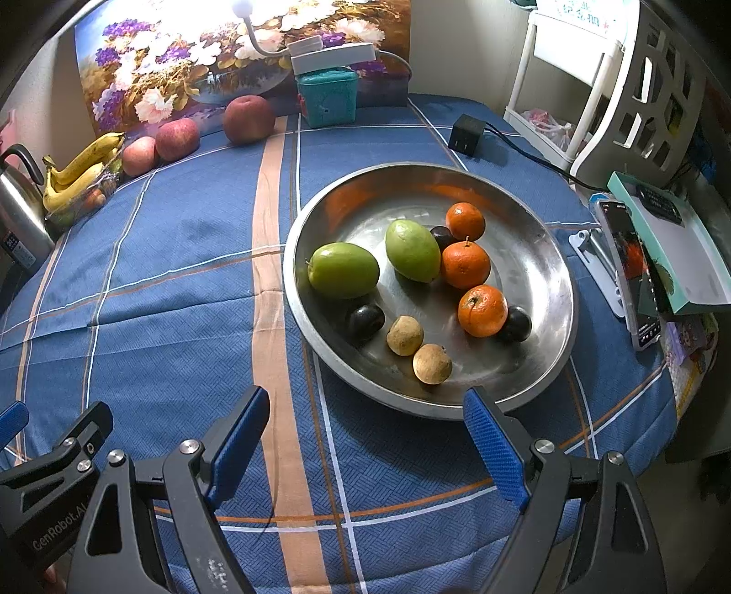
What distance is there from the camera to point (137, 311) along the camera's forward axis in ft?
0.662

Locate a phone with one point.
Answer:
(632, 270)

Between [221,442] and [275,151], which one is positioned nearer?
[221,442]

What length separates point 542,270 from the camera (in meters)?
0.214

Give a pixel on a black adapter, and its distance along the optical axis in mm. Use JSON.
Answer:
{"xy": [465, 135], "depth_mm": 293}

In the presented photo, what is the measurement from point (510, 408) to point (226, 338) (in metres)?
0.200

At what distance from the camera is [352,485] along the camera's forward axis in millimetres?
151

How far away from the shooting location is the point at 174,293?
0.210 m

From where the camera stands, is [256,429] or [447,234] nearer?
[256,429]

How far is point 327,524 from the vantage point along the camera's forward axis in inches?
5.40

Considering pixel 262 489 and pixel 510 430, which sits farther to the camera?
pixel 262 489

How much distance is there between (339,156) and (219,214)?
154 mm

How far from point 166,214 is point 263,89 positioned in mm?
261

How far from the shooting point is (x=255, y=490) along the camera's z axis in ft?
0.477

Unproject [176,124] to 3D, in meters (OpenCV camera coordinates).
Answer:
(-0.285, -0.288, 0.281)

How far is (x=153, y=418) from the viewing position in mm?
161

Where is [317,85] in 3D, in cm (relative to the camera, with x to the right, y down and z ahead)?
(-6.2, -30.5, 27.8)

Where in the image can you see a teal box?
[675, 255]

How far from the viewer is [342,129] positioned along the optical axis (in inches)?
13.17

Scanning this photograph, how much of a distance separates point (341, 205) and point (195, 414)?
8.11 inches
